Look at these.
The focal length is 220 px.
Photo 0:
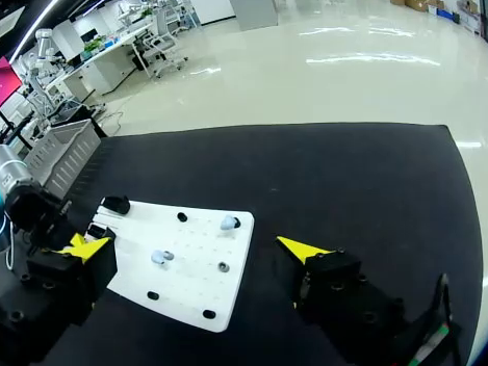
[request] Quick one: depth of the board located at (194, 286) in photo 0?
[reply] Looks like 0.8 feet.
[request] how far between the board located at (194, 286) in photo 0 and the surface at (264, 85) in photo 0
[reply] Approximately 6.5 feet.
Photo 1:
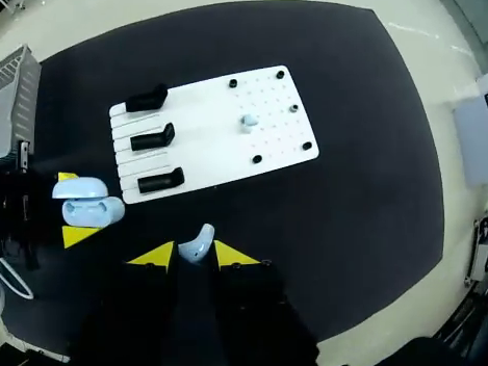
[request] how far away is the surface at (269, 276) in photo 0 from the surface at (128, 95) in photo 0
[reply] Around 10.9 feet.
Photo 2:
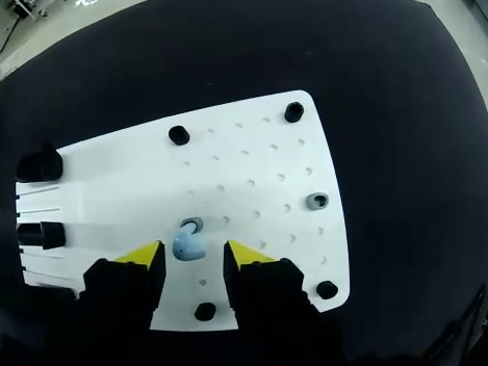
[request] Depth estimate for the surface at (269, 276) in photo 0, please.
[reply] Approximately 0.8 feet.
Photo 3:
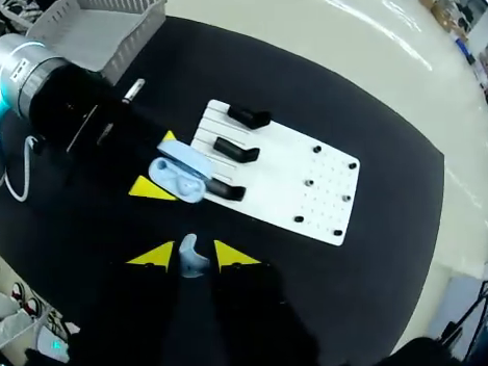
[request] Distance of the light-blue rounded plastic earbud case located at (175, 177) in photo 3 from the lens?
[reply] Approximately 0.6 feet.
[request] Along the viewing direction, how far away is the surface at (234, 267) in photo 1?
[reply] Close to 0.3 feet.
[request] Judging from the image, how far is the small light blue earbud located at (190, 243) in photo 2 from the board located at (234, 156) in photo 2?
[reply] Somewhere around 0.2 feet.
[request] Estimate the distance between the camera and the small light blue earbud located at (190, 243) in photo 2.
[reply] I'd estimate 0.4 feet.
